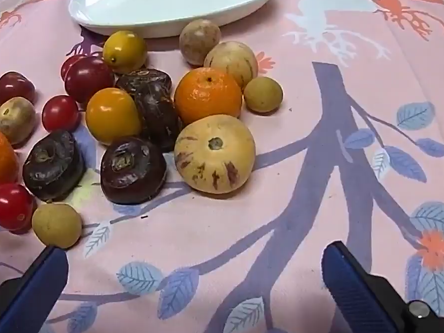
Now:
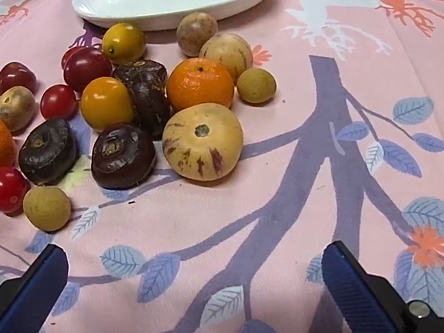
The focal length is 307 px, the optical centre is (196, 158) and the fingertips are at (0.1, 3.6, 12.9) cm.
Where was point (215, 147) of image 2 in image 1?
[230, 160]
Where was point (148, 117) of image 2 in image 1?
[157, 129]
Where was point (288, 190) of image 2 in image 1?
[301, 199]
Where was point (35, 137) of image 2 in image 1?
[39, 151]
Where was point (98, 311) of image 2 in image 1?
[119, 329]
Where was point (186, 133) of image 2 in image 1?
[200, 146]
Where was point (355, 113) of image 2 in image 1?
[360, 120]
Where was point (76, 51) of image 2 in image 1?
[76, 60]
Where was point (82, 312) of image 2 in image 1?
[102, 331]
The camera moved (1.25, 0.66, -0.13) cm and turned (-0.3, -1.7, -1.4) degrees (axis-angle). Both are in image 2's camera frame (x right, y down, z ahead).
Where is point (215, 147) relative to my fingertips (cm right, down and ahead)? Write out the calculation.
Same point in image 1: (230, 160)
Lens distortion: small
With the camera's turn undone = (230, 160) rotated by (0.3, 1.7, 1.4) degrees = (239, 159)
Disparity in x = 239 - 215 = 24 px
Pixels from centre = 239 - 196 = 43 px
Depth = (focal length · move right - pixels from centre · move ahead) / disparity = (307 · 1.25 - 43 · (-0.13)) / 24 = (383.75 - (-5.59)) / 24 = 389.34 / 24 = 16.2 cm
Right of the camera = (x - centre x) · depth / focal length = (215 - 196) · 16.2 / 307 = 1.0 cm
Down from the camera = (y - centre y) · depth / focal length = (147 - 158) · 16.2 / 307 = -0.6 cm
Offset = (right, down, depth) - fingertips = (1.0, -0.6, 16.2) - (0.1, 3.6, 12.9) = (0.9, -4.2, 3.3) cm
Would closing now pinch that exact spot? no
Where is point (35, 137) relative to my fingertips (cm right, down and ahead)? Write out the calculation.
Same point in image 1: (39, 151)
Lens distortion: too large to triangulate
Depth ≈ 19.4 cm
Right of the camera ≈ -11.3 cm
Down from the camera ≈ -1.5 cm
Offset = (right, down, depth) - fingertips = (-11.3, -1.5, 19.4) - (0.1, 3.6, 12.9) = (-11.4, -5.1, 6.5) cm
Would closing now pinch that exact spot? no
